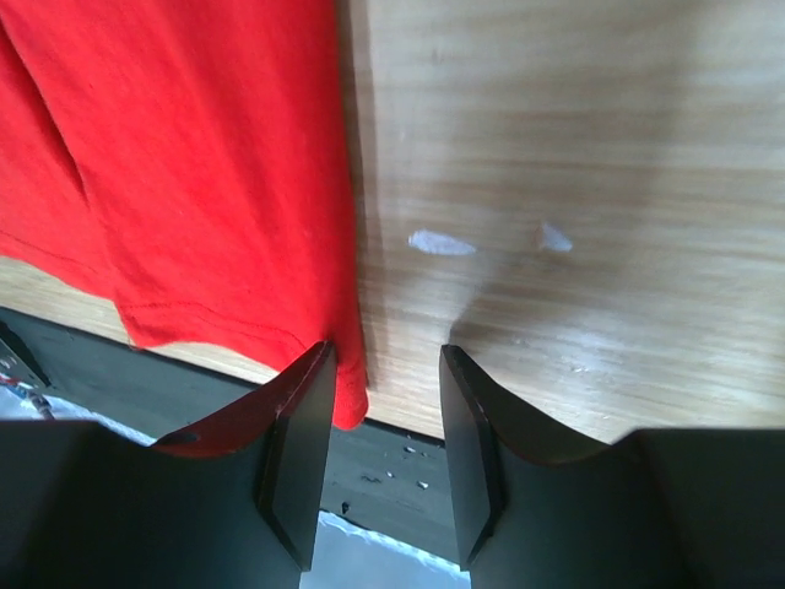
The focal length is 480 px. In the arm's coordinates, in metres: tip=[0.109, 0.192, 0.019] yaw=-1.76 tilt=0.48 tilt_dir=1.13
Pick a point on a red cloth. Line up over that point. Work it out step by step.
Red cloth: at (176, 166)
Spot straight below the gripper: (399, 331)
Offset right in the image ≈ -0.073 m
Offset up in the image ≈ 0.043 m
Image right, in the arm's axes = (cos(yaw), sin(yaw)) = (cos(-1.76), sin(-1.76)) = (-0.188, -0.982)
Image up, in the arm's axes = (-sin(yaw), cos(yaw)) = (0.982, -0.188)
Move = offset right × image right + offset up × image up = -0.073 × (-0.188, -0.982) + 0.043 × (0.982, -0.188) = (0.056, 0.064) m
New position = tip + move = (0.109, 0.192) + (0.056, 0.064) = (0.165, 0.256) m
Distance to move = √(0.056² + 0.064²) = 0.085 m
Lined up to begin with (within 0.02 m)? 0.085 ≥ 0.02, so no
